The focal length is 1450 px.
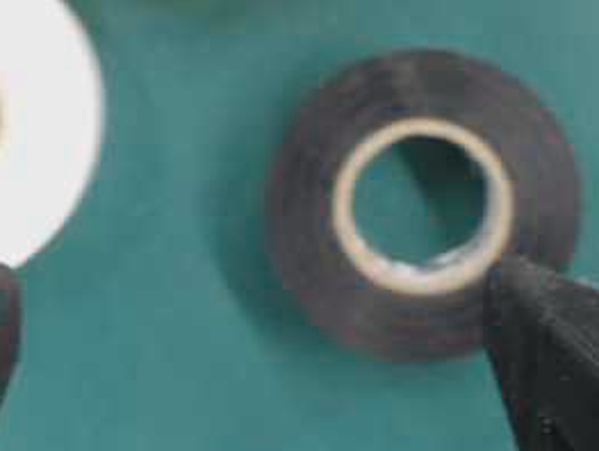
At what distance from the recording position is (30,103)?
0.304 meters

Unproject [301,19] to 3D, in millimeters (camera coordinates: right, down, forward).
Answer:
(0, -46, 322)

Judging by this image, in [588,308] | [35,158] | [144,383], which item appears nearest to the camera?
[588,308]

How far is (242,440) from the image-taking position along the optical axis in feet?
1.091

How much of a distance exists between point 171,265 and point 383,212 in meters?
0.049

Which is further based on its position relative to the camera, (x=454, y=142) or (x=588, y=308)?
(x=454, y=142)

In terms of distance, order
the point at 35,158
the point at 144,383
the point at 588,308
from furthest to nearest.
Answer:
1. the point at 144,383
2. the point at 35,158
3. the point at 588,308

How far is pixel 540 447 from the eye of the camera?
14.5cm

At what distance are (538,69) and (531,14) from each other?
0.040 ft

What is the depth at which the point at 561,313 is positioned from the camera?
0.140 m

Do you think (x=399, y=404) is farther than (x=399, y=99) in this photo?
Yes

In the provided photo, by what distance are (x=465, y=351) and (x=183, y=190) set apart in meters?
0.072

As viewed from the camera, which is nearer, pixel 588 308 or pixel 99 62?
pixel 588 308

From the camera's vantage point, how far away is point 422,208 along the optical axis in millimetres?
326

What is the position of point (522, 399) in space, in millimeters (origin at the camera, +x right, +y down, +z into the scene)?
(22, 18, 147)

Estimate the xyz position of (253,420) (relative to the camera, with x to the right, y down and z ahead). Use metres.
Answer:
(-0.010, 0.045, 0.332)

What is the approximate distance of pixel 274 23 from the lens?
1.057 ft

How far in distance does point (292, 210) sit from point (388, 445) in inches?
2.48

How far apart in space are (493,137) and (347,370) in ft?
0.210

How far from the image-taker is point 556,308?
0.142 meters

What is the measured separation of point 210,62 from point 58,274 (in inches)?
2.33

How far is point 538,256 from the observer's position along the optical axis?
31.2cm

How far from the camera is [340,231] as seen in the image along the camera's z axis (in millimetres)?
309
